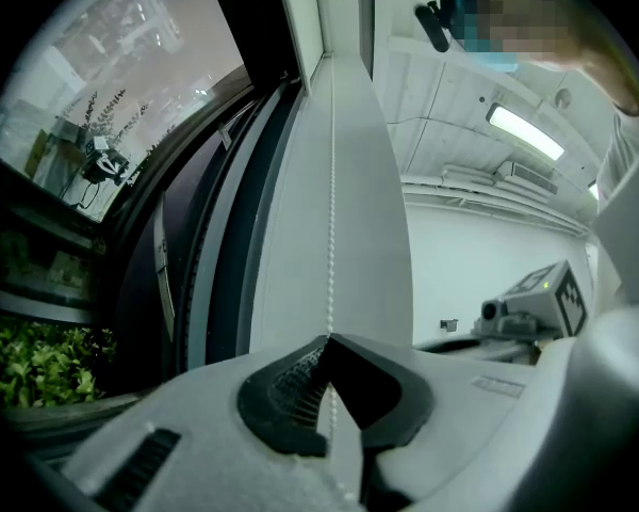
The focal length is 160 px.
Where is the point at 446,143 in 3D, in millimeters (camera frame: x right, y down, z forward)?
(1295, -1166, 1192)

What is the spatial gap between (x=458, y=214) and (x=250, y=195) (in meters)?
2.431

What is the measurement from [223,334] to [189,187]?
16.20 inches

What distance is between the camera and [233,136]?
0.259 metres

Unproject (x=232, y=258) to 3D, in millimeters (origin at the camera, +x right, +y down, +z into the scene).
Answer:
(-125, 3, 215)

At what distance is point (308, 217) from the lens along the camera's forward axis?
25.9 centimetres

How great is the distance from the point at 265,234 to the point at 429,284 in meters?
1.838

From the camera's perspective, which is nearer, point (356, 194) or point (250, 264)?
point (250, 264)

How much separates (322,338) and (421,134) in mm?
1931

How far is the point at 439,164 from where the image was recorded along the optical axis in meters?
1.464

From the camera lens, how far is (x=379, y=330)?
195 millimetres

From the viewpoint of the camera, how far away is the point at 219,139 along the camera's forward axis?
12.92 inches

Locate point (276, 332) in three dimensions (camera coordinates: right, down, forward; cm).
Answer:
(-6.2, 10.9, 21.2)

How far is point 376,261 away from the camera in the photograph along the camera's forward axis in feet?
0.728

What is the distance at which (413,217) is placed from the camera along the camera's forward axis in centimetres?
174.4

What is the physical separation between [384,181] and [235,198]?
25.8 centimetres

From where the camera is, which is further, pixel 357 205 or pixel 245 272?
pixel 357 205

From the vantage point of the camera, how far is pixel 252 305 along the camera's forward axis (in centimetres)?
22.0

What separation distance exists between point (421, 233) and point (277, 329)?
6.445ft

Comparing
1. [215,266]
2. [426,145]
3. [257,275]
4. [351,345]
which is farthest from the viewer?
[426,145]

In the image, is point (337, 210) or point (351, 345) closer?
point (351, 345)

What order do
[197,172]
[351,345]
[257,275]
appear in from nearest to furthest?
1. [351,345]
2. [257,275]
3. [197,172]

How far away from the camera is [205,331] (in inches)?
6.64
